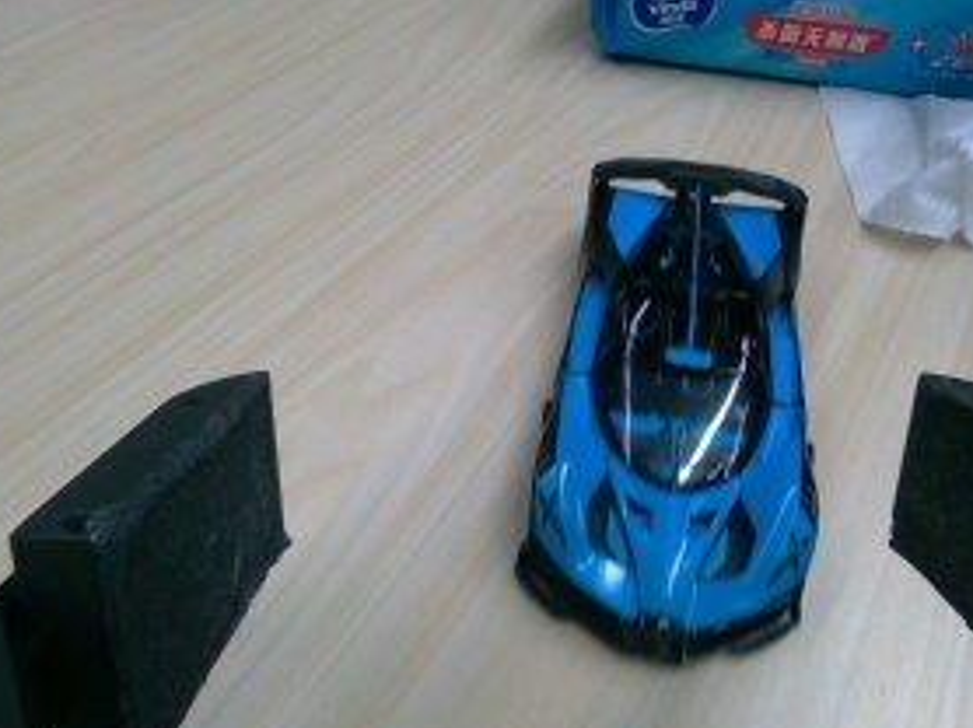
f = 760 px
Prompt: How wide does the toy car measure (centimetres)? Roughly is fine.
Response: about 6 centimetres

